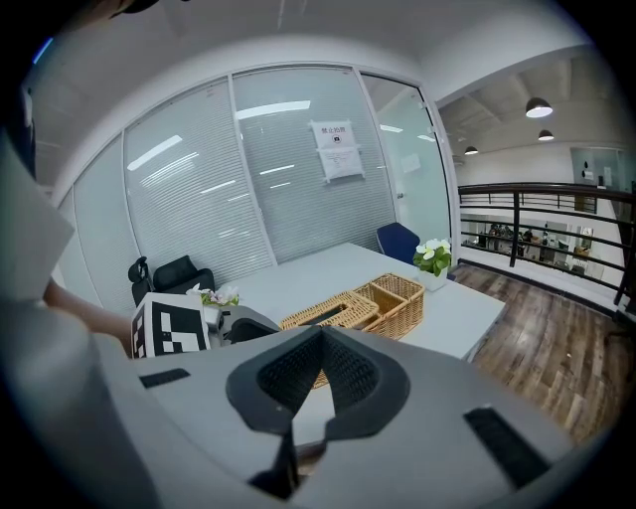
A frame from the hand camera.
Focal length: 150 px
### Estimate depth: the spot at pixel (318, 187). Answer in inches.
Roughly 41.7 inches.

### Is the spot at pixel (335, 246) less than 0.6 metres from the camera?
nope

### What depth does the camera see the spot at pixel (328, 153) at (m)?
Maybe 1.011 metres.

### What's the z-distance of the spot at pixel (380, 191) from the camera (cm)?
The camera is 118.8 centimetres from the spot at pixel (380, 191).

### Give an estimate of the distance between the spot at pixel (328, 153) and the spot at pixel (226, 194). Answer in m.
approx 0.797 metres

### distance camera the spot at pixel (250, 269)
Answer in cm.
Maybe 104.3 centimetres.

